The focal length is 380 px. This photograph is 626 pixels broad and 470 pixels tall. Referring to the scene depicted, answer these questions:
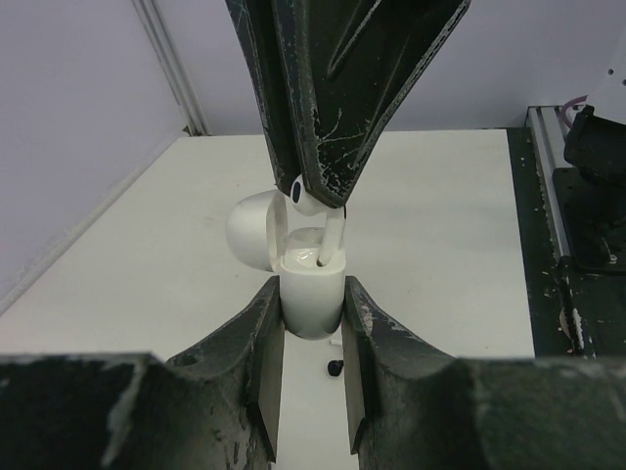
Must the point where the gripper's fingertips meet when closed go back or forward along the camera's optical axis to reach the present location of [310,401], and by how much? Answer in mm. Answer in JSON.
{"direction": "forward", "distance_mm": 228}

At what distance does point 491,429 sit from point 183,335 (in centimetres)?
48.2

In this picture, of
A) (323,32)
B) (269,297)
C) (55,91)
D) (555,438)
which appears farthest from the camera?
(55,91)

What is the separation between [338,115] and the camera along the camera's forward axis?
0.11 metres

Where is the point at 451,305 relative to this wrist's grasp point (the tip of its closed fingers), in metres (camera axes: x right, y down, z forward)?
(0.152, 0.061, 0.281)

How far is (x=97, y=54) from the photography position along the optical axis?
0.68m

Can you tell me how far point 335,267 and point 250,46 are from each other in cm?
6.9

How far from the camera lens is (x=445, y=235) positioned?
0.51m

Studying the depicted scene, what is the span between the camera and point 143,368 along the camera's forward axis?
34 mm

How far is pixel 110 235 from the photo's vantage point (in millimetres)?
646

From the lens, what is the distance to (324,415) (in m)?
0.36

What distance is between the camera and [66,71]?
0.63 metres

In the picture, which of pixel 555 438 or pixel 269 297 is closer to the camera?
pixel 555 438

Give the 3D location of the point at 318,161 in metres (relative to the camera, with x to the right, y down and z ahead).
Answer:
(0.000, -0.021, 0.107)

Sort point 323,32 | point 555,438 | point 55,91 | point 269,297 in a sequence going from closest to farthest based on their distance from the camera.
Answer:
point 555,438
point 323,32
point 269,297
point 55,91

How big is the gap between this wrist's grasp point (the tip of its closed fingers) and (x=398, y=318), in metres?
0.30

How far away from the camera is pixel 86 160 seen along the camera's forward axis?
67.6cm

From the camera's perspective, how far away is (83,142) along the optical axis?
2.190ft

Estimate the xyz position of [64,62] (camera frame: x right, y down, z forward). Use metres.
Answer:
(-0.421, -0.284, 0.623)

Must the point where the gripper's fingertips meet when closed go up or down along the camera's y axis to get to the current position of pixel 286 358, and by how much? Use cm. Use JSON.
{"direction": "down", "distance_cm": 11.7}

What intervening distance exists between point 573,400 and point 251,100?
90.3 cm

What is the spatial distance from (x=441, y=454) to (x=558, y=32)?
0.78 meters

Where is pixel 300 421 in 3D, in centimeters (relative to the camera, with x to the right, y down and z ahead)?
(-1.7, 18.0, 36.5)

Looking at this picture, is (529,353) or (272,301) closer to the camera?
(272,301)

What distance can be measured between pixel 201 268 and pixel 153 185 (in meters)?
0.29

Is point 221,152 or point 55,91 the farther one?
point 221,152

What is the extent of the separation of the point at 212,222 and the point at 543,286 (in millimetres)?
477
